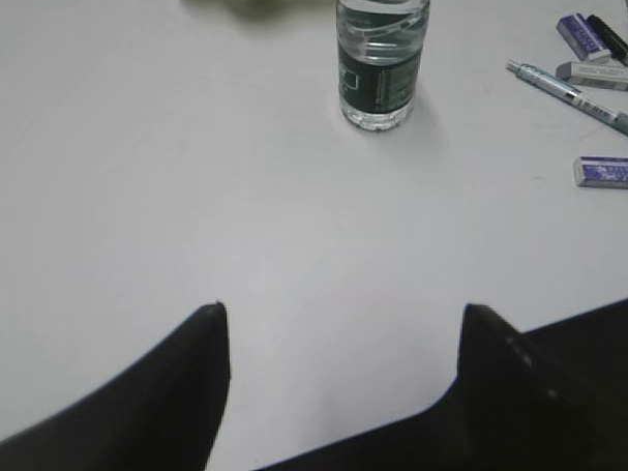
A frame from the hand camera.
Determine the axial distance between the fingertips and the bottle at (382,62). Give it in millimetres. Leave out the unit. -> 238
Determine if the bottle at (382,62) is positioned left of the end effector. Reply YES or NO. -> NO.
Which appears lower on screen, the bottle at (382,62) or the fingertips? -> The fingertips.
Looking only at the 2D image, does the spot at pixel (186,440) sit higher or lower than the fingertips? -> Lower.
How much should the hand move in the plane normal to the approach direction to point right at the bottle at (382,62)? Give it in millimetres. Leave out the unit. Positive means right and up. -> 29, 39
